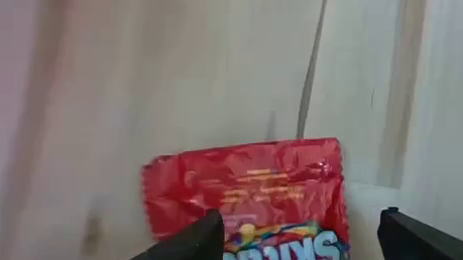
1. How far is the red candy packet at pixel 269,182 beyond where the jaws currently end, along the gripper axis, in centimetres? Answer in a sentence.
The forward distance from the fingertips along the approach axis to the red candy packet at pixel 269,182 is 2.9 cm.
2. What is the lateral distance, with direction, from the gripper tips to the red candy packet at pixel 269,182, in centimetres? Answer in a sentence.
Seen from the wrist camera, the red candy packet at pixel 269,182 is offset from the fingertips by 1.2 cm left.
